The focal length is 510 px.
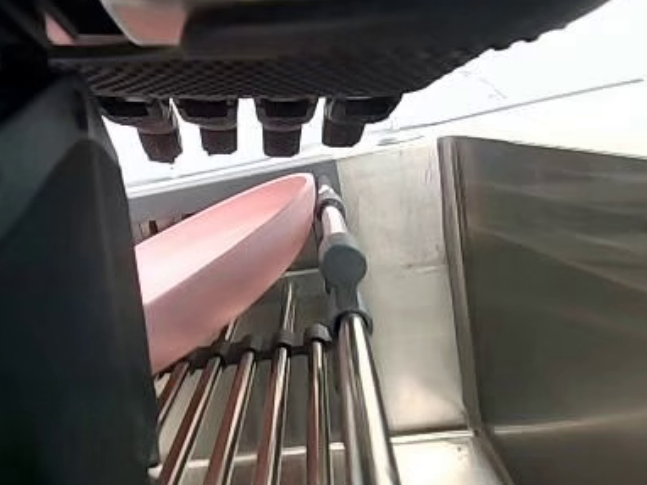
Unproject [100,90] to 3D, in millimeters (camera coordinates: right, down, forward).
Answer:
(-30, -20, 65)

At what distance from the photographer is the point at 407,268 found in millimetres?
310

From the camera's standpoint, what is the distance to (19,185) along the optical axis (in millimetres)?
42

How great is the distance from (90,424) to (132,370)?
1.0cm

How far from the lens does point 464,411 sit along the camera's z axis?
333mm

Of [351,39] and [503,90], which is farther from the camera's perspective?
[503,90]

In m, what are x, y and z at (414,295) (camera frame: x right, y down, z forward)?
(0.052, 0.032, 0.313)

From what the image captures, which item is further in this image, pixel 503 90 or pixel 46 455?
pixel 503 90

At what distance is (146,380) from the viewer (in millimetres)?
66

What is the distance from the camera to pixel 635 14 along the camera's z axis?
0.438 meters

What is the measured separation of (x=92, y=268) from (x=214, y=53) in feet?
0.094

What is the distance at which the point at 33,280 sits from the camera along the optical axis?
4.4 cm

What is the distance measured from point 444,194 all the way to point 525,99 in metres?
0.206

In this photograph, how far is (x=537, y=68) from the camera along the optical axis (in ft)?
1.468

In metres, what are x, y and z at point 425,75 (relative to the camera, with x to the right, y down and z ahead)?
(0.014, -0.023, 0.071)

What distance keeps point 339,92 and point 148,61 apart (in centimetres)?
2.9

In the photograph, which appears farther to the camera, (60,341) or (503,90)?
(503,90)

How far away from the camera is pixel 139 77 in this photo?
0.207ft

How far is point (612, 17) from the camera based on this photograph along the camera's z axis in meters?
0.438

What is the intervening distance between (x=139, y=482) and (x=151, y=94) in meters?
0.053
